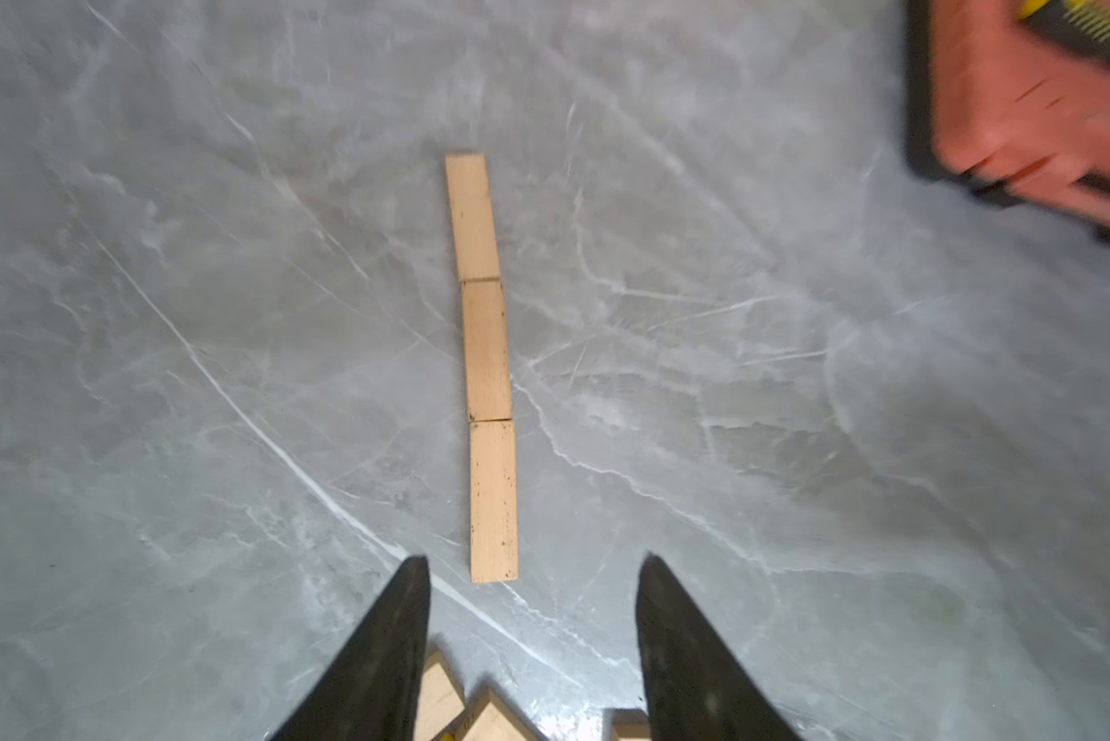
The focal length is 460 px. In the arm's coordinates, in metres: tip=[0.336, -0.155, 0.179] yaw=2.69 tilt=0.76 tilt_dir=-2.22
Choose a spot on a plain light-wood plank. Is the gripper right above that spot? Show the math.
Plain light-wood plank: at (495, 546)
Spot straight below the gripper: (477, 512)
Gap right in the image ≈ 0.011 m
Gap up in the image ≈ -0.015 m
Image right, in the arm's axes = (cos(yaw), sin(yaw)) = (cos(2.69), sin(2.69)) = (-0.900, 0.436)
Image up, in the arm's axes = (-sin(yaw), cos(yaw)) = (-0.436, -0.900)
Move = gap right · image right + gap up · image up = 0.011 · (-0.900, 0.436) + (-0.015) · (-0.436, -0.900) = (-0.003, 0.018) m
Goal = tip + move = (0.336, -0.155) + (-0.003, 0.018) = (0.333, -0.137) m
Distance to move = √((-0.003)² + 0.018²) = 0.018 m
Lined up (within 0.02 m)? 0.018 < 0.02, so yes
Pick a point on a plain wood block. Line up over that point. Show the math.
Plain wood block: at (481, 293)
Spot straight below the gripper: (477, 512)
Gap right in the image ≈ -0.001 m
Gap up in the image ≈ 0.112 m
Image right, in the arm's axes = (cos(yaw), sin(yaw)) = (cos(2.69), sin(2.69)) = (-0.900, 0.436)
Image up, in the arm's axes = (-sin(yaw), cos(yaw)) = (-0.436, -0.900)
Move = gap right · image right + gap up · image up = -0.001 · (-0.900, 0.436) + 0.112 · (-0.436, -0.900) = (-0.048, -0.101) m
Goal = tip + move = (0.336, -0.155) + (-0.048, -0.101) = (0.288, -0.256) m
Distance to move = √((-0.048)² + (-0.101)²) = 0.112 m
Lined up before the move (within 0.02 m)? 0.112 ≥ 0.02, so no
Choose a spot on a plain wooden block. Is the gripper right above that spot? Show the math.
Plain wooden block: at (440, 705)
Spot straight below the gripper: (477, 512)
Gap right in the image ≈ -0.014 m
Gap up in the image ≈ -0.081 m
Image right, in the arm's axes = (cos(yaw), sin(yaw)) = (cos(2.69), sin(2.69)) = (-0.900, 0.436)
Image up, in the arm's axes = (-sin(yaw), cos(yaw)) = (-0.436, -0.900)
Move = gap right · image right + gap up · image up = -0.014 · (-0.900, 0.436) + (-0.081) · (-0.436, -0.900) = (0.048, 0.067) m
Goal = tip + move = (0.336, -0.155) + (0.048, 0.067) = (0.384, -0.088) m
Distance to move = √(0.048² + 0.067²) = 0.082 m
Lined up (within 0.02 m)? 0.082 ≥ 0.02, so no
